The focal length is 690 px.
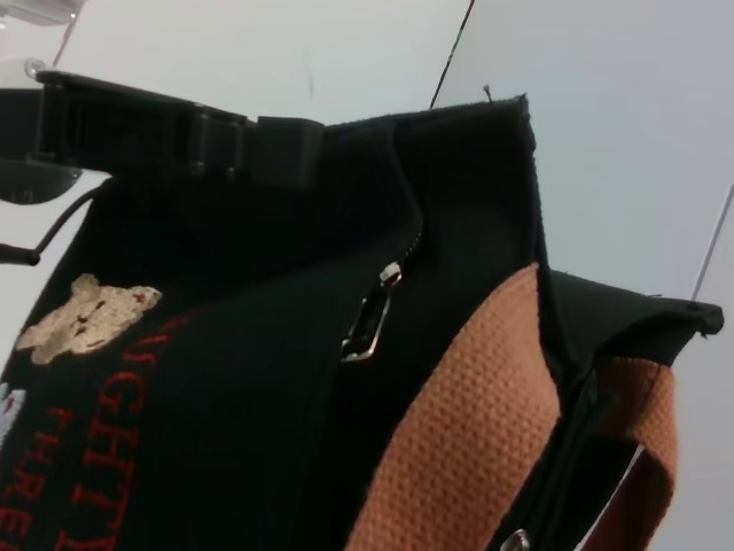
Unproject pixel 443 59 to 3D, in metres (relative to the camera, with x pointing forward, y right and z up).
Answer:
(0.792, 0.078, 0.247)

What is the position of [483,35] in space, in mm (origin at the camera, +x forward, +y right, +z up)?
(788, 122, 273)

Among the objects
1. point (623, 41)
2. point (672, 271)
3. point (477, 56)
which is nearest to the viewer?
point (672, 271)

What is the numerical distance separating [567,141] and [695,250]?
17.2cm

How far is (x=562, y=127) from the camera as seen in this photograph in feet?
2.20

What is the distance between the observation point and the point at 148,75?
610 mm

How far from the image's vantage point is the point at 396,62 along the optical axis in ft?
2.48

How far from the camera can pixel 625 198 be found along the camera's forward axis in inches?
23.70

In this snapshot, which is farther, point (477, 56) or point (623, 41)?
point (477, 56)

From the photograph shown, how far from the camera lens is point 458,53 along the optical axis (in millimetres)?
807

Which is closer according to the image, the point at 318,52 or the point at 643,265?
the point at 643,265

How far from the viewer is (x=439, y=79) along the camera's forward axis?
79.7 centimetres

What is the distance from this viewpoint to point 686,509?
48.9cm

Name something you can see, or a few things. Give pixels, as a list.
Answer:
- zipper [390,273]
- orange-brown band [482,425]

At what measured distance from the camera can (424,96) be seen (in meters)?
0.79

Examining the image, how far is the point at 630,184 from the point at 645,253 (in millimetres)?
67

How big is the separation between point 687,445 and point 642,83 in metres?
0.32

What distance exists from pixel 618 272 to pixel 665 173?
0.299 ft
